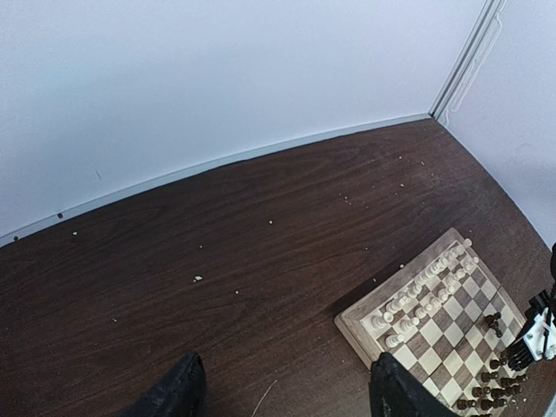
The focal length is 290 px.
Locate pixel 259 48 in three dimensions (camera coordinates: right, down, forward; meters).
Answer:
(-0.039, -0.248, 0.380)

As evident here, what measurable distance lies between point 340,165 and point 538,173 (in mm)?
557

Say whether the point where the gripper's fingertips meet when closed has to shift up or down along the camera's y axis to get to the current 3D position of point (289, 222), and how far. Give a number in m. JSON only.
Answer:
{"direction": "up", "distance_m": 0.045}

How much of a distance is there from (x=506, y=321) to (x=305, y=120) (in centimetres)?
52.6

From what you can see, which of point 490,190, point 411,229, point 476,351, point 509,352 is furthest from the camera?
point 490,190

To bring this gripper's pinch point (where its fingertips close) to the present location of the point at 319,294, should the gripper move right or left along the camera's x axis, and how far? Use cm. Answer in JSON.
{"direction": "right", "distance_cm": 4.5}

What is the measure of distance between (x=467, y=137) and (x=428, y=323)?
2.059 feet

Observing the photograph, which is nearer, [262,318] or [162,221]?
[262,318]

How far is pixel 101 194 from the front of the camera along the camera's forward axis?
1.394ft

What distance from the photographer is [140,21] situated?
263 millimetres

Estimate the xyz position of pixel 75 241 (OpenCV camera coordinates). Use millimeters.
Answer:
(-318, 37, 364)

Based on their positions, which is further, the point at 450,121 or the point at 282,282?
the point at 450,121

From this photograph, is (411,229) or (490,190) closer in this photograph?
(411,229)

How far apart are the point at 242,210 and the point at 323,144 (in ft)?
0.760

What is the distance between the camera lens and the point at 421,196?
537 millimetres

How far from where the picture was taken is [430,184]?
56.4 centimetres

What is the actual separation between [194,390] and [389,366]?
6.3 cm

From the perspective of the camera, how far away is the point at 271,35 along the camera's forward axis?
1.213ft

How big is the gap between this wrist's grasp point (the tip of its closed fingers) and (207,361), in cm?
26.8

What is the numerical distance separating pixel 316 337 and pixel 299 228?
165 millimetres

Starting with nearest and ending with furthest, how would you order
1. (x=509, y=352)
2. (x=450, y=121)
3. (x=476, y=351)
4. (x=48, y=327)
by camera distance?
(x=509, y=352) → (x=48, y=327) → (x=476, y=351) → (x=450, y=121)

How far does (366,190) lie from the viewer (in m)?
0.518

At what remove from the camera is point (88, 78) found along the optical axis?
27.8 centimetres

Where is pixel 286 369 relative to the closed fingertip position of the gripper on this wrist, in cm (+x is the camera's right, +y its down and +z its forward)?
(0.0, 13.2, 23.1)

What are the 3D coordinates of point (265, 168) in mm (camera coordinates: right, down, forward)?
(-35, -86, 508)

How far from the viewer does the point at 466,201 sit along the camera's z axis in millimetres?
561

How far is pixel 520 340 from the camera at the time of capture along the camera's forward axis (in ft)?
0.801
